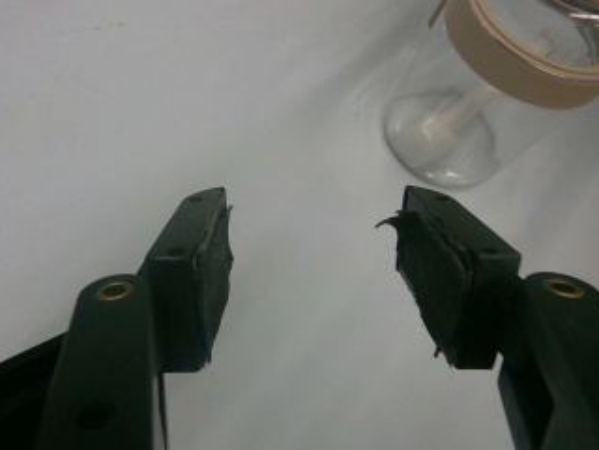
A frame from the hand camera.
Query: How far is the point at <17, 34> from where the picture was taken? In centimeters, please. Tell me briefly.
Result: Along the camera's viewing axis, the point at <17, 34> is 22.6cm out.
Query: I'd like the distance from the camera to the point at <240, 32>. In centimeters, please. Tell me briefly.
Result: In this image, the depth of the point at <240, 32> is roughly 26.1cm.
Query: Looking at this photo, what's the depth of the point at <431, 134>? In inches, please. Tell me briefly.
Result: The point at <431, 134> is at a depth of 8.5in.
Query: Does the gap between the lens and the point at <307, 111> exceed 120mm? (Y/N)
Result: Y
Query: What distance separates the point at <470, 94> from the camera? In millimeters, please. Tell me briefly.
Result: Seen from the camera, the point at <470, 94> lies at a depth of 185mm.
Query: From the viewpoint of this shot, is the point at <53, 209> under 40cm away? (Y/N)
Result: Y
